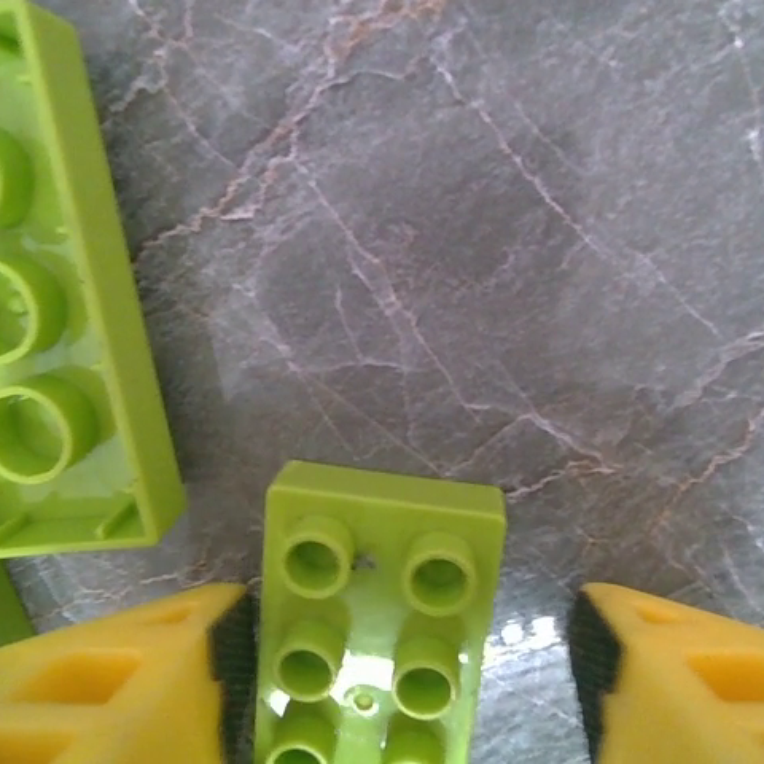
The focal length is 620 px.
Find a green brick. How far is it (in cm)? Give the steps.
Position in the image: (381, 564)
Opposite edges: (261, 611), (488, 622)
Size in the image = √((488 - 261)² + (622 - 611)²) = 227 px
Actual size ≈ 3.1 cm
Distance = focal length · actual size / size in the image = 620 · 3.1 / 227 = 8.5 cm
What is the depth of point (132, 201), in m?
0.083
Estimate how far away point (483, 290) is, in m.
0.082
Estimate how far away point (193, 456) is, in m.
0.092
